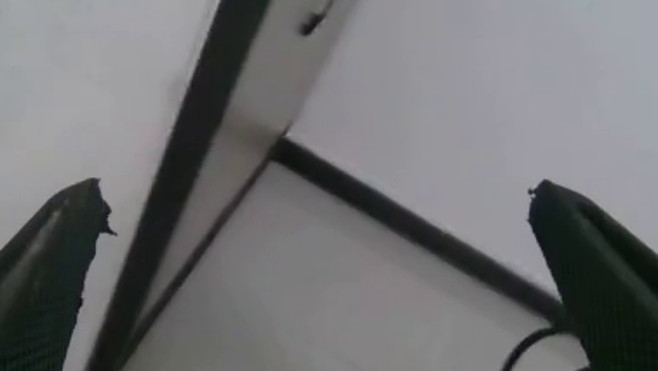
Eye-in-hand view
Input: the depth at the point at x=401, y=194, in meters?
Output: 1.150
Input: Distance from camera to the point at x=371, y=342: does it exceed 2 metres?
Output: No.
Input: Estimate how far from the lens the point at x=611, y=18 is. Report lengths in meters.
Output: 0.942
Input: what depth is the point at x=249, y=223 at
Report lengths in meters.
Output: 1.057
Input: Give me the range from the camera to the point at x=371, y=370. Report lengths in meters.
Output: 1.011
